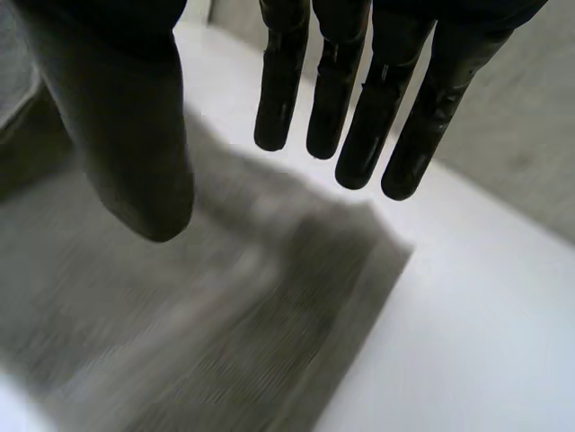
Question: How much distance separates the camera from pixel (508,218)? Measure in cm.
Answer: 53.7 centimeters

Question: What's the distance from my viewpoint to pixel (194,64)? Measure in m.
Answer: 0.657 meters

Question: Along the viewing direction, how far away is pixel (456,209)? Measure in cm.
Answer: 50.3 centimeters

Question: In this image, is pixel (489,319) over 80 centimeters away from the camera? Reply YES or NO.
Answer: NO

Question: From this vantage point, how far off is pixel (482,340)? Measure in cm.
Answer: 30.4 centimeters

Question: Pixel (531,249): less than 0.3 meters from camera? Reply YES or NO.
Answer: NO

